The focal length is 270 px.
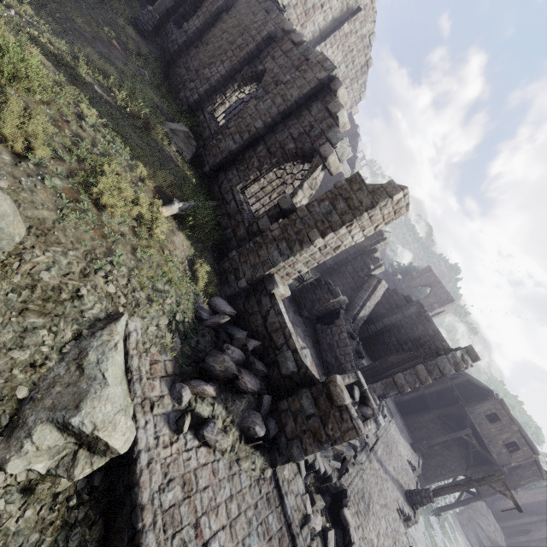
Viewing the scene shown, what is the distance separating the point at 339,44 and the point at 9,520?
78.8 feet

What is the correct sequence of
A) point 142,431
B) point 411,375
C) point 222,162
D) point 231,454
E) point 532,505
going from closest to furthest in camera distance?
point 142,431 → point 231,454 → point 222,162 → point 411,375 → point 532,505

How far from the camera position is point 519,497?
2092 inches

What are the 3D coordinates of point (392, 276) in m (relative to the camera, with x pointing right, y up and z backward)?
(15.37, -0.39, -35.25)

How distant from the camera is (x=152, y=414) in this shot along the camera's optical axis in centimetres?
472

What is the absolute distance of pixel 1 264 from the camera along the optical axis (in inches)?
140

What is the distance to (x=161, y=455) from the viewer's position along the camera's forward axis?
177 inches

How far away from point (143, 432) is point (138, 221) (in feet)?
14.0

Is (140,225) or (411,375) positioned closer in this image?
(140,225)

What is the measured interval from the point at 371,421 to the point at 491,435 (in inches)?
1053

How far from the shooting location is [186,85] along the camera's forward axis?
14.3 m

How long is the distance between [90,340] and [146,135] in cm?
708

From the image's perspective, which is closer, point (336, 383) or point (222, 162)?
point (336, 383)

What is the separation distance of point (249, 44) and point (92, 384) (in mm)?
14262

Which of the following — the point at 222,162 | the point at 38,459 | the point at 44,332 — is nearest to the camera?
the point at 38,459

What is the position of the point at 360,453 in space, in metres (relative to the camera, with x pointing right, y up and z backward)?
(3.59, -7.44, -11.30)

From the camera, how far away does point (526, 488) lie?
57.8 metres

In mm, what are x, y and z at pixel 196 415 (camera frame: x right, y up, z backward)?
(-1531, -2817, -5414)

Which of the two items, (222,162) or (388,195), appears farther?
(222,162)

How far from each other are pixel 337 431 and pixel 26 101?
9156mm

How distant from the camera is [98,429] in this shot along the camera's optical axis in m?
3.55

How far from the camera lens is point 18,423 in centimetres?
327

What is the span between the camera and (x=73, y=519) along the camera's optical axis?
3625 millimetres
